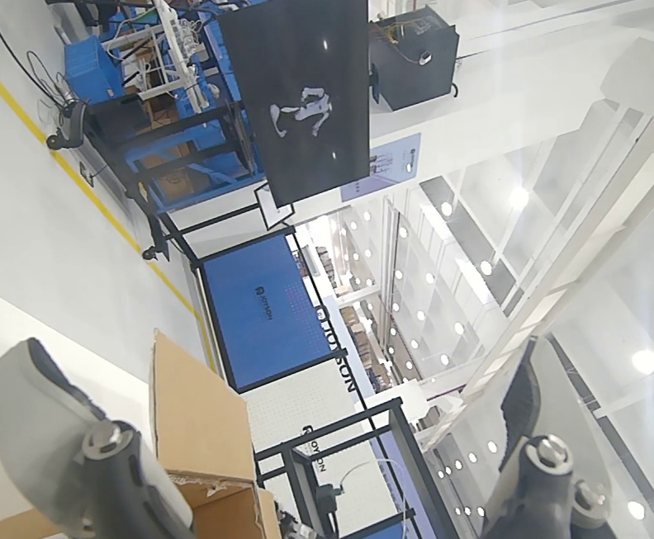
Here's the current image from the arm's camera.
From the lens, the spot at (x=135, y=163) is about 2.94 meters away.
Between the spot at (x=297, y=474) and the spot at (x=391, y=46), the lens is nearest to the spot at (x=297, y=474).
The camera sees the spot at (x=71, y=115) at a depth of 2.31 meters.
The spot at (x=267, y=405) appears at a camera distance of 3.30 meters.
